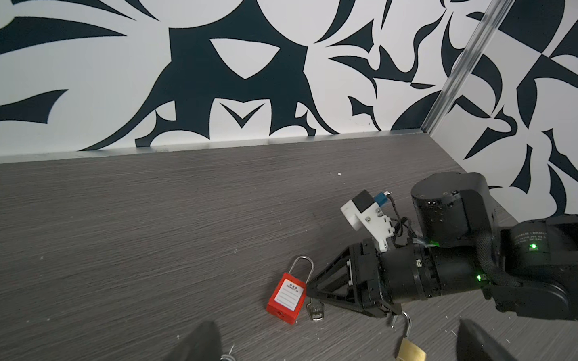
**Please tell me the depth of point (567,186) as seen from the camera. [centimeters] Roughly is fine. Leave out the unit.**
52

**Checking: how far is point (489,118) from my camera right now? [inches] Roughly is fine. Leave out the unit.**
26

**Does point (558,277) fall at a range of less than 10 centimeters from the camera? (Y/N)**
N

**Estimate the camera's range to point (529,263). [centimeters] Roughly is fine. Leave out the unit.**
20

